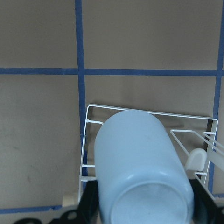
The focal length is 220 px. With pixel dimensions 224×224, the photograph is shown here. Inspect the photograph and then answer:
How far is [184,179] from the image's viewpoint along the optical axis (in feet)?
0.404

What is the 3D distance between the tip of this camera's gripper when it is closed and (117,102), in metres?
0.215

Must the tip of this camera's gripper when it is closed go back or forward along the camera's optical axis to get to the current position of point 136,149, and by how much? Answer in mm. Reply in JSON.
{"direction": "back", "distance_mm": 23}

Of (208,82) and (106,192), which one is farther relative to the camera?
(208,82)

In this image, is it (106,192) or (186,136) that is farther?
(186,136)

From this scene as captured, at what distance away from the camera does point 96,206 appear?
0.453 feet

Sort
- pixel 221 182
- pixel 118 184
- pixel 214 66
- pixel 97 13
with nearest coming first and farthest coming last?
pixel 118 184, pixel 97 13, pixel 214 66, pixel 221 182

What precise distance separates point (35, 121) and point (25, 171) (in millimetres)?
90

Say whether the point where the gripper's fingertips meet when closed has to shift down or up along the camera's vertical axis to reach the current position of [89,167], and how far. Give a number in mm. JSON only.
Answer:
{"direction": "down", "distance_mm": 39}

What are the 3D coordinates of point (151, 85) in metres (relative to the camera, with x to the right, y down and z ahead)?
(0.066, -0.044, 0.360)

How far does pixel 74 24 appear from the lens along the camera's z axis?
333 mm

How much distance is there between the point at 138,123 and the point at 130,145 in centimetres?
2.8

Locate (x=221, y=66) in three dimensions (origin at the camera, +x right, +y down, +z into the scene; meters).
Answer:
(0.187, -0.078, 0.361)

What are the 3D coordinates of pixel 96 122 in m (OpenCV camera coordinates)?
(-0.026, 0.018, 0.360)

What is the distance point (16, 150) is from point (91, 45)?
0.686 ft

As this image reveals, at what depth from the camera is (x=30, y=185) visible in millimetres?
379

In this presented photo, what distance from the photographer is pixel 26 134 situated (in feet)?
1.184

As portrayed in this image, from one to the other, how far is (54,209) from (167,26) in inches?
14.46

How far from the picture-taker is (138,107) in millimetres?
365

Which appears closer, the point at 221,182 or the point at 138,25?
the point at 138,25

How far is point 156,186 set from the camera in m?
0.117

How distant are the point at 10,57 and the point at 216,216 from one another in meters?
0.337

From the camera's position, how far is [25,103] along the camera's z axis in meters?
0.351

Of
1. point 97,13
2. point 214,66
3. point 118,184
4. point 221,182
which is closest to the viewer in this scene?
point 118,184

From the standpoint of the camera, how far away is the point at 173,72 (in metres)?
0.357

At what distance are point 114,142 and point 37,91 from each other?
0.237 meters

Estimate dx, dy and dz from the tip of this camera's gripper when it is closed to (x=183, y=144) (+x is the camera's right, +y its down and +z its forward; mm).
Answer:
(107, 1, 226)
